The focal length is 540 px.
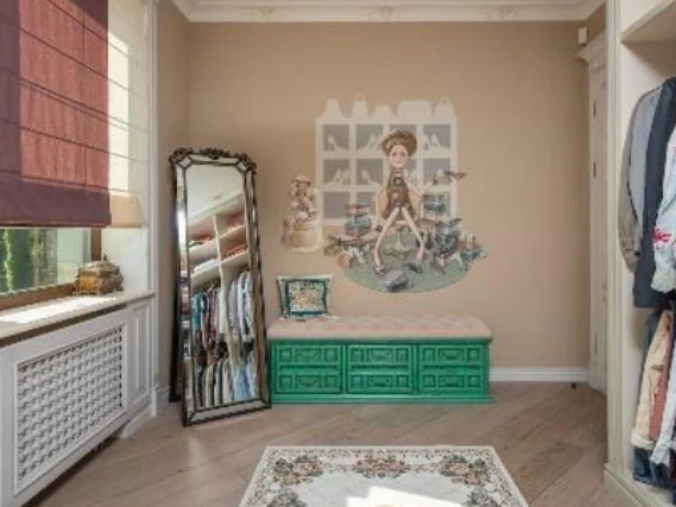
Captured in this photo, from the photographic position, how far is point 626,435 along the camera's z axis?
2.13 meters

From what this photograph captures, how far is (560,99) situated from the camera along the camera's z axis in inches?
143

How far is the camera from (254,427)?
2999 millimetres

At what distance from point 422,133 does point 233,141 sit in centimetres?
130

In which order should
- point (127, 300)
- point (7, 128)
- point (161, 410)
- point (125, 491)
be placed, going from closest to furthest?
point (7, 128)
point (125, 491)
point (127, 300)
point (161, 410)

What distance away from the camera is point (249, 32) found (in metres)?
3.69

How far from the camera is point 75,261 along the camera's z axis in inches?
112

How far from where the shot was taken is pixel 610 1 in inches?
82.8

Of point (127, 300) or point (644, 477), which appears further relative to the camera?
point (127, 300)

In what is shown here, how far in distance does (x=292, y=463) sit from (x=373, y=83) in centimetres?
247

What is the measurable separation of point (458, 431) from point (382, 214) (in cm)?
151

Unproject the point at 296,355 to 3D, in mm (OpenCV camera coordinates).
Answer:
(-250, 620, 3366)

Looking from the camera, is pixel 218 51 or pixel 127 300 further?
pixel 218 51

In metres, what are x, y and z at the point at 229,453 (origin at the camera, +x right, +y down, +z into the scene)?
(-0.52, 0.96, 2.68)

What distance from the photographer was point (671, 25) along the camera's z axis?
1.91m

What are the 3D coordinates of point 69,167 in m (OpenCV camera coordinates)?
(-1.12, -0.37, 2.31)

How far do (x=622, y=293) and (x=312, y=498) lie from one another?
1.48 metres

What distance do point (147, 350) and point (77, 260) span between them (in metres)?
0.62

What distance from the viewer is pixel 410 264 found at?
147 inches

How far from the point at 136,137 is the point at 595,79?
2907 millimetres

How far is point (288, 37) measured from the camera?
368 cm

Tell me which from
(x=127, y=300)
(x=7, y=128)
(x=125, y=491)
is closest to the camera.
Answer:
(x=7, y=128)

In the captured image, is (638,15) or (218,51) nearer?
(638,15)
